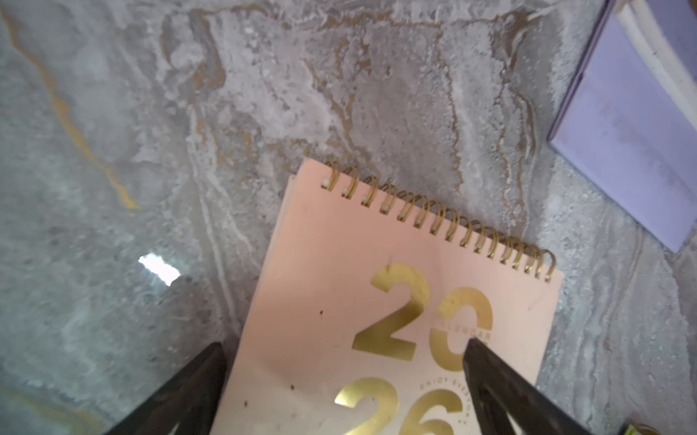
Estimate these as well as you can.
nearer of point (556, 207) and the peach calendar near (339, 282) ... The peach calendar near (339, 282)
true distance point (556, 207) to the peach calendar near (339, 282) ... 14 cm
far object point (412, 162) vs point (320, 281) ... Point (412, 162)
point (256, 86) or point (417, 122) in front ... Point (256, 86)
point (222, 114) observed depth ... 9 cm
